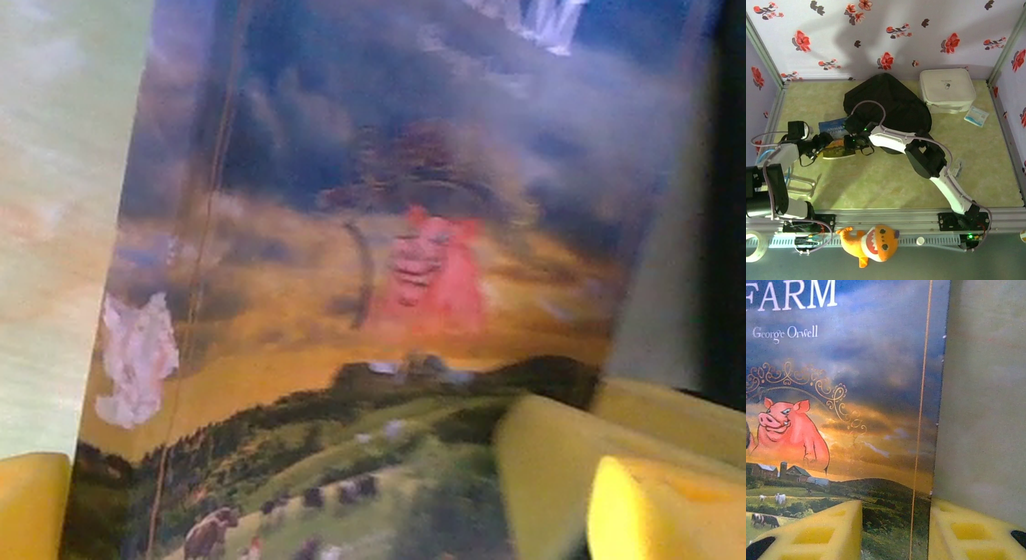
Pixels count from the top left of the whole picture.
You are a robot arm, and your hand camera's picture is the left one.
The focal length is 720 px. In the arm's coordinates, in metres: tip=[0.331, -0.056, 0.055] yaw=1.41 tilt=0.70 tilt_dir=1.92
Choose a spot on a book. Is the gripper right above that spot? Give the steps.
Book: pixel (434, 332)
Spot straight below the gripper: (188, 346)
Gap right in the picture: about 0.045 m
Gap up in the picture: about -0.002 m
Picture right, in the arm's axes = (cos(yaw), sin(yaw)) = (cos(1.41), sin(1.41)) = (0.160, 0.987)
Picture up, in the arm's axes = (-sin(yaw), cos(yaw)) = (-0.987, 0.160)
Move = gap right * picture right + gap up * picture up = 0.045 * (0.160, 0.987) + (-0.002) * (-0.987, 0.160) = (0.009, 0.044) m
New position = tip + move = (0.331, -0.056) + (0.009, 0.044) = (0.340, -0.012) m
Distance to move = sqrt(0.009^2 + 0.044^2) = 0.045 m
Lined up (within 0.02 m)? 0.045 >= 0.02, so no
